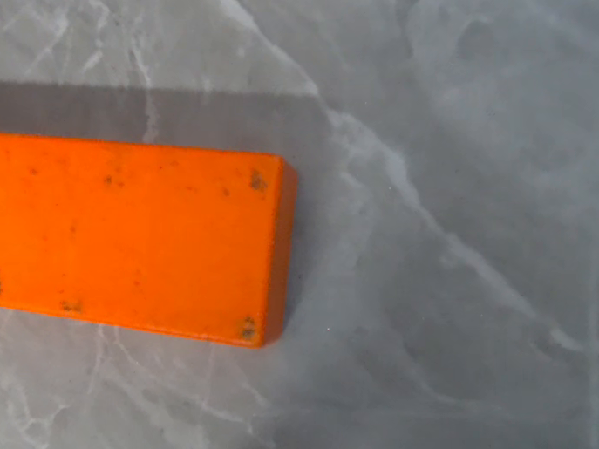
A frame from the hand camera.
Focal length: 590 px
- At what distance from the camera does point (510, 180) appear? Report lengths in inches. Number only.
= 3.9
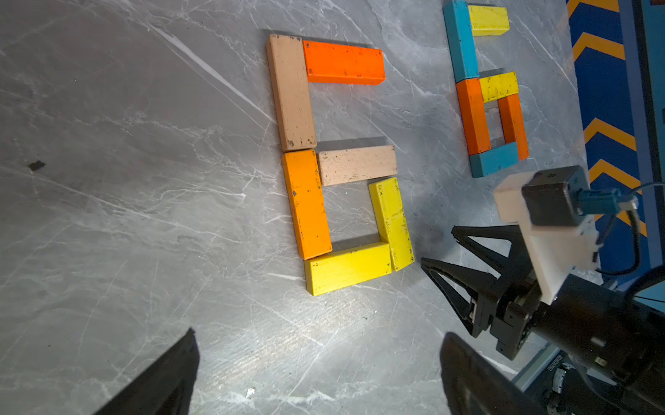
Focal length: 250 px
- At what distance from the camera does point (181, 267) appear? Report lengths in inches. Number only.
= 7.1
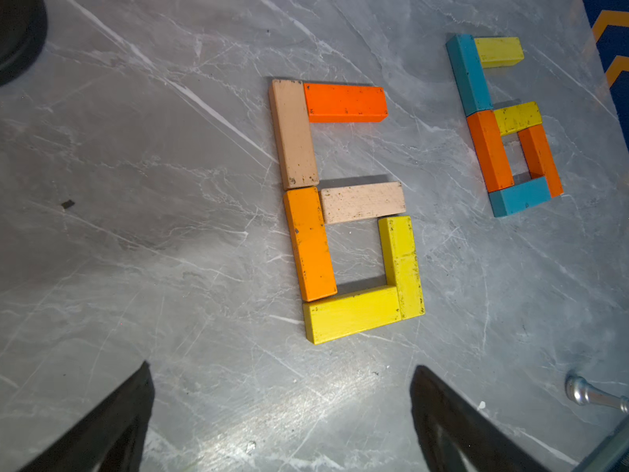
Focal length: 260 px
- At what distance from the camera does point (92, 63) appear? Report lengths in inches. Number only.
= 6.9
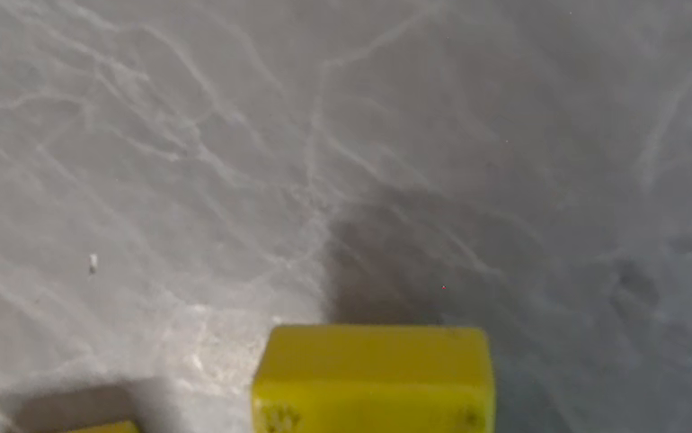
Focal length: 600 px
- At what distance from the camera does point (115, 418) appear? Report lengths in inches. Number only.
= 4.3
